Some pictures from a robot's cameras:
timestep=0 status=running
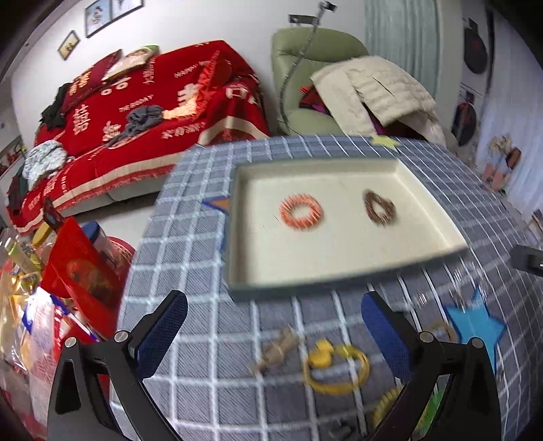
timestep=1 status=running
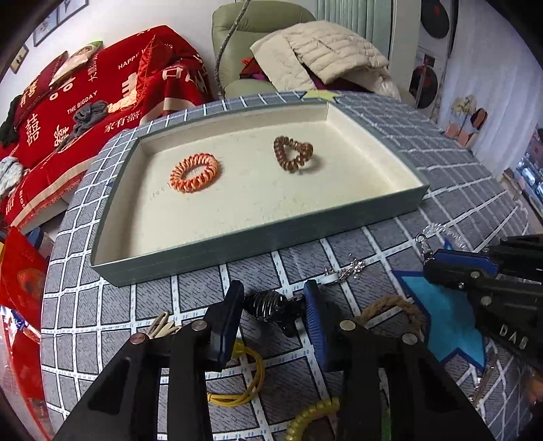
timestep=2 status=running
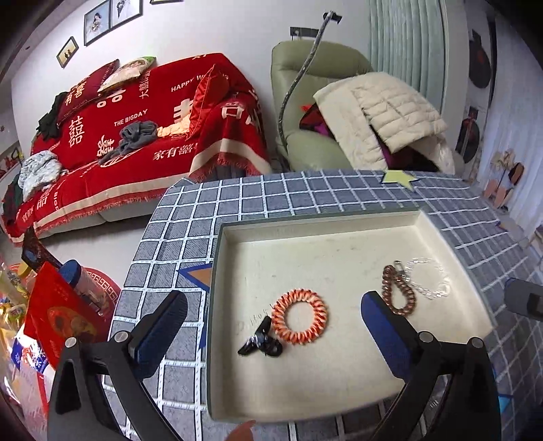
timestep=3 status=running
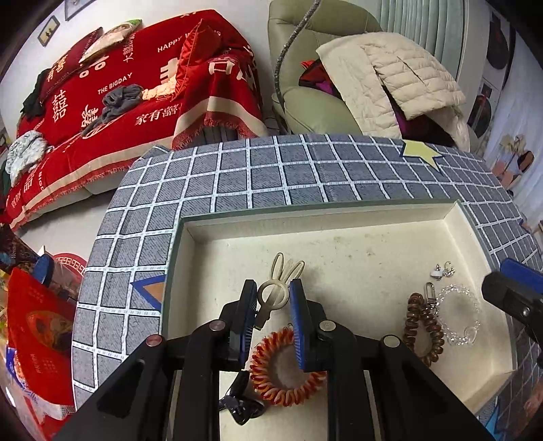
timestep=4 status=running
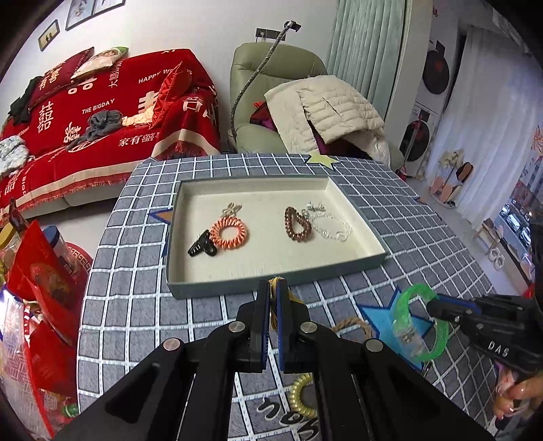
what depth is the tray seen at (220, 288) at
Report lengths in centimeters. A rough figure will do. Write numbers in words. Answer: Twenty-two centimetres
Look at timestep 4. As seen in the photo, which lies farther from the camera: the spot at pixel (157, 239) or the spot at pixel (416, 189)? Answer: The spot at pixel (416, 189)
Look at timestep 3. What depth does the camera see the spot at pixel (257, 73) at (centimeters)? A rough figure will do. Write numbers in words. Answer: One hundred eight centimetres
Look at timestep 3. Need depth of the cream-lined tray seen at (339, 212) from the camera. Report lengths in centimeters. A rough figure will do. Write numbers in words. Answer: Seventeen centimetres
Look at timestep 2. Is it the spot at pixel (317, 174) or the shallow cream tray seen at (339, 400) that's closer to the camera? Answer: The shallow cream tray seen at (339, 400)
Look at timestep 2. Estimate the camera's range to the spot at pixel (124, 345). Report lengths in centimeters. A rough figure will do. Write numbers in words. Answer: Six centimetres
